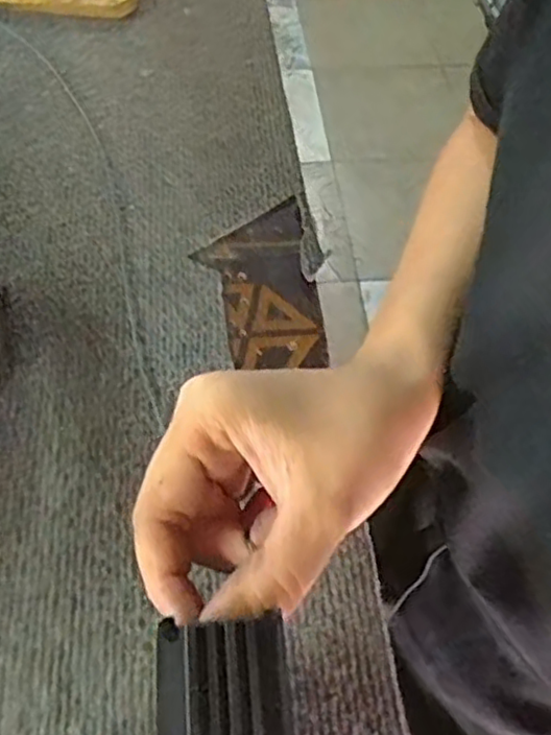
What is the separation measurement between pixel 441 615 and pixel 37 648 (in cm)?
19.7

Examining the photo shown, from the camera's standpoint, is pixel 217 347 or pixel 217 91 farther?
pixel 217 91

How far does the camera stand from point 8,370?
35.0 cm

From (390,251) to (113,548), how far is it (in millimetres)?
1641

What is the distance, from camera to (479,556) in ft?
0.946

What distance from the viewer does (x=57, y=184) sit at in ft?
1.372

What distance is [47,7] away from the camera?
1.649 ft

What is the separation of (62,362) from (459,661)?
24.8cm

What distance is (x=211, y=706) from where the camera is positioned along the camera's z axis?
199 mm

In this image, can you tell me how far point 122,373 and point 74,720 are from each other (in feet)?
0.499

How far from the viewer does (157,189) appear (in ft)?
1.399

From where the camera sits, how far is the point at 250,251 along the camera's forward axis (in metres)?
0.412

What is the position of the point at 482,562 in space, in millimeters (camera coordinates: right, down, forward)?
(81, 75, 288)

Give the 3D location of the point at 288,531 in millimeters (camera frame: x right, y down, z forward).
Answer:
(4, 51, 229)

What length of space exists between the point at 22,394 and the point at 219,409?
0.153 m

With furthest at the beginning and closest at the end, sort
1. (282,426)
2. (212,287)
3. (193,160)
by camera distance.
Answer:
1. (193,160)
2. (212,287)
3. (282,426)

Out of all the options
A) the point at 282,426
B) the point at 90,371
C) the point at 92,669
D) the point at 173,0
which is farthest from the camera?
the point at 173,0

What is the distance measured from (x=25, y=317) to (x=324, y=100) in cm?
197.1

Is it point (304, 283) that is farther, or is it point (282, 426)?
point (304, 283)

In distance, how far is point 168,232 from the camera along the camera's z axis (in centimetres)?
41.0

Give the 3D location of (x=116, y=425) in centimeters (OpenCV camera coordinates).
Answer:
(-7.8, 2.8, 34.4)

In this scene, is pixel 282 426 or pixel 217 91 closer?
pixel 282 426

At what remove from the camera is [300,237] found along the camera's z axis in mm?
420
